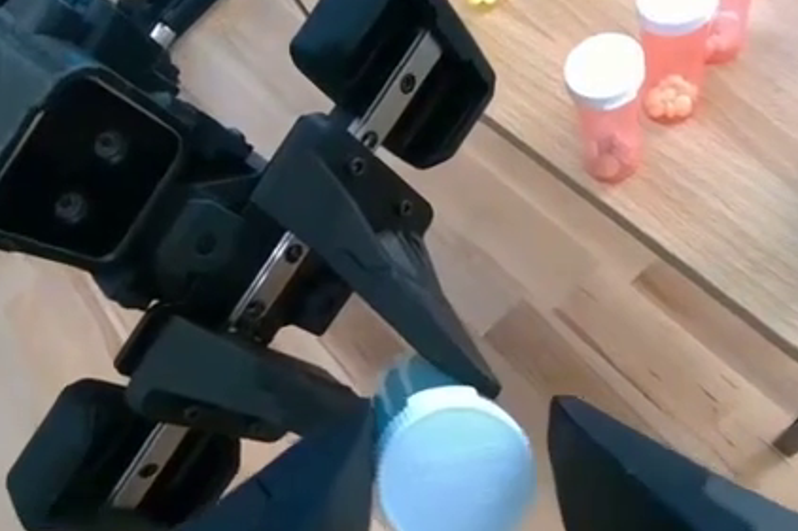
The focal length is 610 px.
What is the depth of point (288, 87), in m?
0.548
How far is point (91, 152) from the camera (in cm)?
14.3
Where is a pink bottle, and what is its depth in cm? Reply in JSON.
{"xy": [604, 63], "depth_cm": 20.7}
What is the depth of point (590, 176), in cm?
26.3
